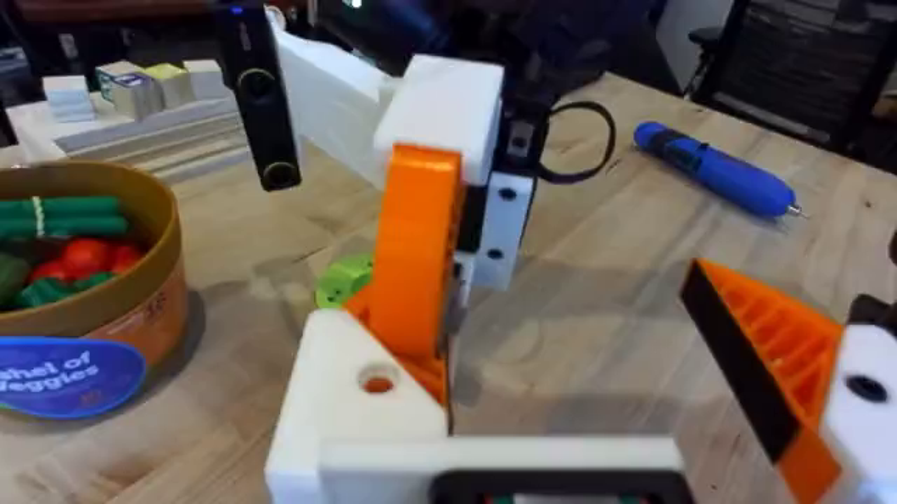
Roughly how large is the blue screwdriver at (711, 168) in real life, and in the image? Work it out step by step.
Actual size ≈ 21.6 cm
Opposite edges: (635, 130), (803, 214)
Size in the image = √((803 − 635)² + (214 − 130)²) = 188 px
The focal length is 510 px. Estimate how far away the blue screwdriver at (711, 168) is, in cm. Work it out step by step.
Depth = focal length × actual size ÷ size in the image = 510 × 21.6 ÷ 188 = 58.6 cm
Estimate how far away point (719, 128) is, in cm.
78.7
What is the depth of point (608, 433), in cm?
33.2
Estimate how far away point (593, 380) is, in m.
0.365
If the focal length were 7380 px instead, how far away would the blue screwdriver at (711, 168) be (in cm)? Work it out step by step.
Depth = focal length × actual size ÷ size in the image = 7380 × 21.6 ÷ 188 = 847.9 cm
